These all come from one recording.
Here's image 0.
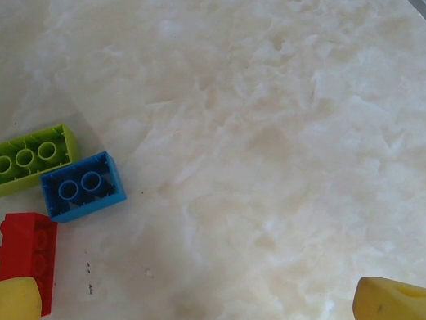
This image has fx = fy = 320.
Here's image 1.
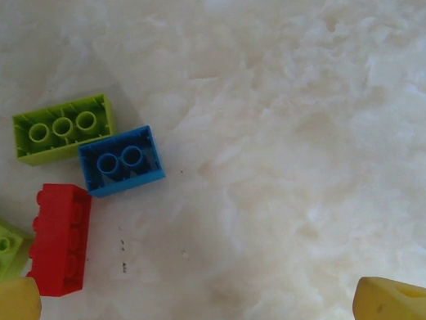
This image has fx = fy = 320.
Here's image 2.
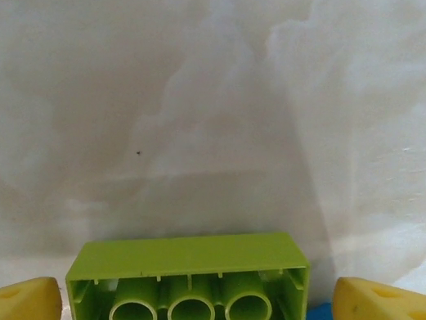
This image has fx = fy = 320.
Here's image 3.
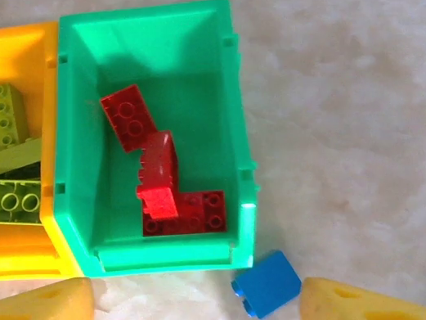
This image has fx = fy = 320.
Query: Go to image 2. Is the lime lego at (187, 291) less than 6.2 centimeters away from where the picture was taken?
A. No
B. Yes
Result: A
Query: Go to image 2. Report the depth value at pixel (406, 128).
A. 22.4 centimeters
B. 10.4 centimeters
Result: B
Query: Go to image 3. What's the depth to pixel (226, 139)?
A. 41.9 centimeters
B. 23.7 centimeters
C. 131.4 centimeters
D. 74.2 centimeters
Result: B
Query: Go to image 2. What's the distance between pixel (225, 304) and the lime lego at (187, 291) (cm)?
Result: 1.1 centimeters.
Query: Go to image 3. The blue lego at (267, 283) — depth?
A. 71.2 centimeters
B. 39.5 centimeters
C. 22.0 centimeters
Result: C
